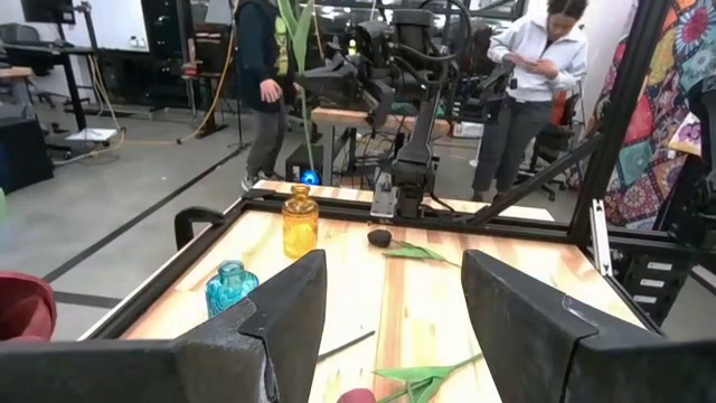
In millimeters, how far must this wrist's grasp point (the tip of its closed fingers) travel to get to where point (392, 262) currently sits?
565

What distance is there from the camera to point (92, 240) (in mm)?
2275

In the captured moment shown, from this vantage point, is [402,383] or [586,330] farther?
[402,383]

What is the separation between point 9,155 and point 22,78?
66.8 cm

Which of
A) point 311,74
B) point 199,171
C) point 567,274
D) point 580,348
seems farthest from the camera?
point 199,171

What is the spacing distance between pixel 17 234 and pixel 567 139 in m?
4.35

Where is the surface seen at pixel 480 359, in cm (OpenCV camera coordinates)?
(15.3, 19.9, 46.4)

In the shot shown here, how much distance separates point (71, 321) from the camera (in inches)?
64.24

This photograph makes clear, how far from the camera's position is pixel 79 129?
154.27 inches

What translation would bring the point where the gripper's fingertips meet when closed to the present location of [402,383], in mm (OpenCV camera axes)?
(37, 190, 314)

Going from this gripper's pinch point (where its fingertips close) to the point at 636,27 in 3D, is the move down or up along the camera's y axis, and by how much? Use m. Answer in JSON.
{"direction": "up", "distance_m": 0.321}

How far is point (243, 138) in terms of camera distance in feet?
15.29

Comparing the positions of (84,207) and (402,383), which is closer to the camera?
(402,383)

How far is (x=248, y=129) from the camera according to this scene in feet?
16.37

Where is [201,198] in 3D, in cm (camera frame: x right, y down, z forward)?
(-131.3, -5.3, 296.6)

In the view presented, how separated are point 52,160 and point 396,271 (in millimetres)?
3764

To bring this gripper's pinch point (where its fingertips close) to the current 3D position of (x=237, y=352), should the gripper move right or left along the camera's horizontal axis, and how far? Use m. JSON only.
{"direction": "left", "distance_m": 0.027}

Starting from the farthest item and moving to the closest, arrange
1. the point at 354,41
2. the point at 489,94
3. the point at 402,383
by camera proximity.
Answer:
the point at 489,94, the point at 354,41, the point at 402,383

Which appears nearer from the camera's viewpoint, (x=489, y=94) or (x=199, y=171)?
(x=489, y=94)

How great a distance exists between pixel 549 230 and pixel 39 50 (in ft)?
14.35

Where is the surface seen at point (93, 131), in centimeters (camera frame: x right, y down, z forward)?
(-294.3, -80.7, 393.0)

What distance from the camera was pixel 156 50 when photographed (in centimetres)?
469.1

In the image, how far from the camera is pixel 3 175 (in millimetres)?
2760

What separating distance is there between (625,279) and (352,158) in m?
2.55

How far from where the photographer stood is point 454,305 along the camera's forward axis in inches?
22.22

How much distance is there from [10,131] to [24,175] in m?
0.36

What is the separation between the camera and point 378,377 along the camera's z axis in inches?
16.84
